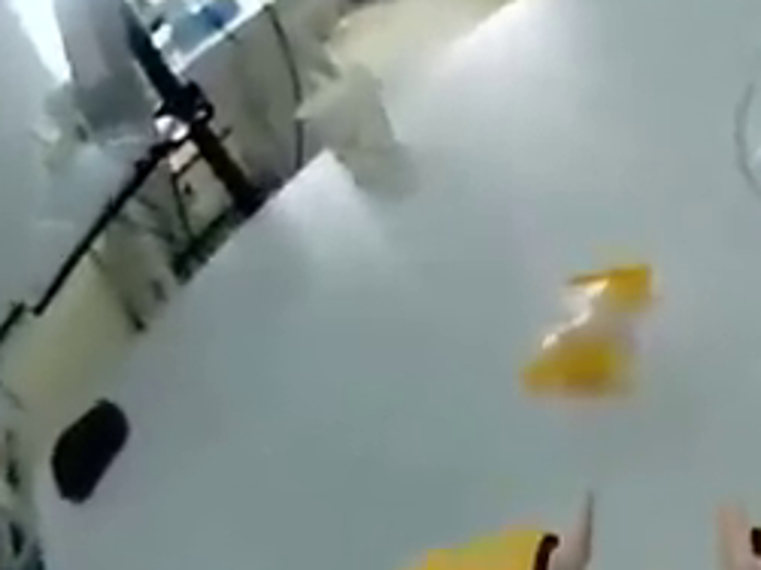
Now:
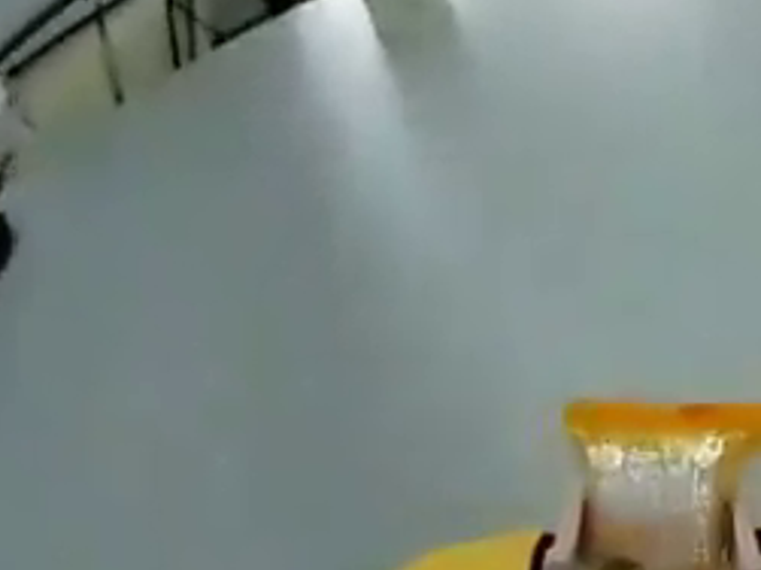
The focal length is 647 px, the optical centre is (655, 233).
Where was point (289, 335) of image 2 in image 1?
[395, 353]
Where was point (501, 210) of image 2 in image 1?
[496, 241]
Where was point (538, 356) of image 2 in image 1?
[546, 296]
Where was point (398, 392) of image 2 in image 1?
[476, 346]
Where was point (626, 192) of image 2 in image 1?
[563, 204]
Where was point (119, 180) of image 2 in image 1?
[209, 338]
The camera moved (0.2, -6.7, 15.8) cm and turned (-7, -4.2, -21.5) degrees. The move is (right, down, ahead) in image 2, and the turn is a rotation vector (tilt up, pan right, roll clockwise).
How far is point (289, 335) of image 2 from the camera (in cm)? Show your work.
Same point in image 1: (395, 353)
Lens distortion: too large to triangulate
Estimated depth ~ 21.3 cm
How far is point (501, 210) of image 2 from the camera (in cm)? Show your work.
Same point in image 1: (496, 241)
Lens distortion: small
Corrected for the turn = (496, 241) rotated by (7, 4.2, 21.5) degrees = (566, 114)
Parallax in y = 114 - 210 = -96 px
Pixels from centre = 114 - 233 = -119 px
Depth = (focal length * move down - pixels from centre * move ahead) / parallax = (647 * (-6.7) - (-119) * 15.8) / (-96) = (-4334.9 - (-1880.2)) / (-96) = -2454.7 / (-96) = 25.6 cm
